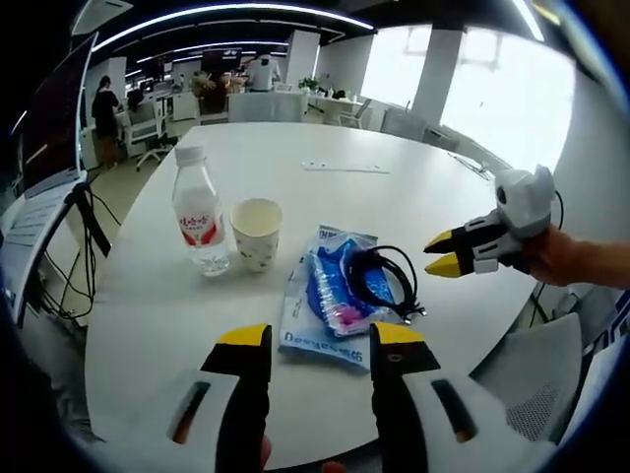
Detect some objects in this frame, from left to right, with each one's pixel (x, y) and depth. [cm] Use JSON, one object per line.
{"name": "clear plastic bottle", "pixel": [196, 203], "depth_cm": 17.8}
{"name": "gray office chair", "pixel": [218, 118], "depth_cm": 189.8}
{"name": "white paper cup", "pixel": [255, 223], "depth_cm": 25.5}
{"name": "gray office chair", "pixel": [270, 106], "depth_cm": 98.5}
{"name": "white power strip", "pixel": [307, 166], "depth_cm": 56.1}
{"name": "blue plastic package", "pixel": [330, 297], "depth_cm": 24.1}
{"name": "gray office chair", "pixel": [346, 119], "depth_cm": 275.6}
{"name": "black coiled cable", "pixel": [359, 262], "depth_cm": 28.0}
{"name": "gray office chair", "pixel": [399, 123], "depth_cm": 209.2}
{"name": "gray office chair", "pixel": [431, 136], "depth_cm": 194.6}

